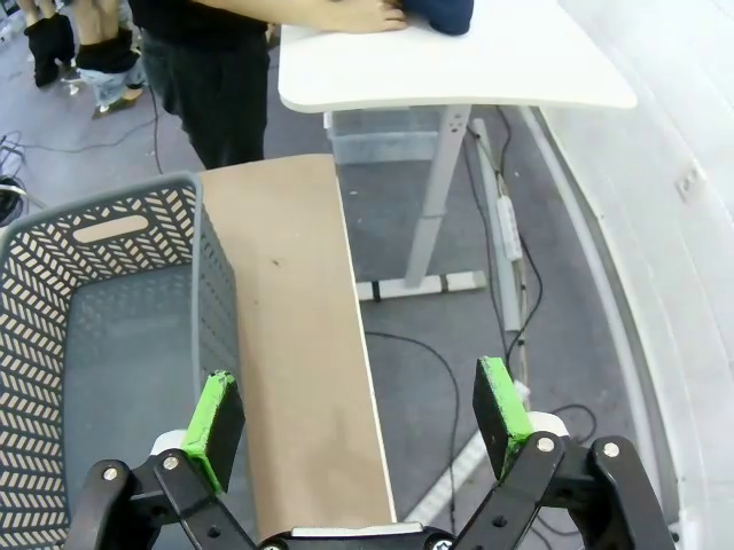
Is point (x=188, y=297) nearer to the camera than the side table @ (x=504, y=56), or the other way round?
Point (x=188, y=297).

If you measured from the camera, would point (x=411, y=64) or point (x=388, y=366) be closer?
Point (x=411, y=64).

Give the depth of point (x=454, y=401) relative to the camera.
About 103.4 cm.

